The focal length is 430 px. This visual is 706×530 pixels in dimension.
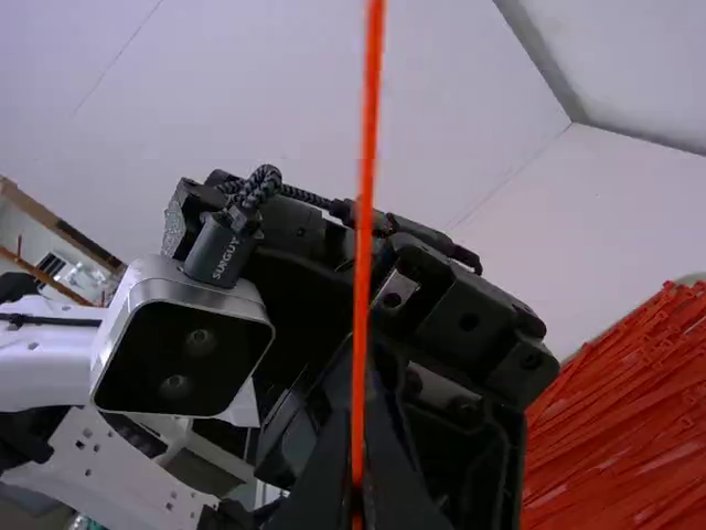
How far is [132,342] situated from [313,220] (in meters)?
0.092

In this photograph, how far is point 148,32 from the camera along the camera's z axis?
64.1 centimetres

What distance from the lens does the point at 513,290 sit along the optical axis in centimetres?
61.8

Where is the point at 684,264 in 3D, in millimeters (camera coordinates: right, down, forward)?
(355, -6, 460)

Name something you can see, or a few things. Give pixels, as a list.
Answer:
- strap (370,166)

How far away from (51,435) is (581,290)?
560mm

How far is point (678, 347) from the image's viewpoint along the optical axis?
1.319 feet

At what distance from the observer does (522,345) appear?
0.452 feet

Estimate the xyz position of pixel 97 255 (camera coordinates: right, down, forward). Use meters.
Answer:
(-1.623, -0.092, 2.713)

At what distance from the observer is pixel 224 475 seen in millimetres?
1222

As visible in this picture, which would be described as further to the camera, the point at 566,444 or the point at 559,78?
the point at 559,78

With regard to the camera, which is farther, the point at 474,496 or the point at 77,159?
the point at 77,159

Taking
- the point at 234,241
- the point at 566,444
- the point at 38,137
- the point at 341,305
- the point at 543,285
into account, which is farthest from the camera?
the point at 38,137

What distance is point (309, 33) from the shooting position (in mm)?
668

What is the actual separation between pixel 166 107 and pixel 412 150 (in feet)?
1.362

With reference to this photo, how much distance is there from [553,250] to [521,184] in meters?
0.209

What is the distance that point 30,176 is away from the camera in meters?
0.712

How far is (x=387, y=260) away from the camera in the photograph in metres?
0.141
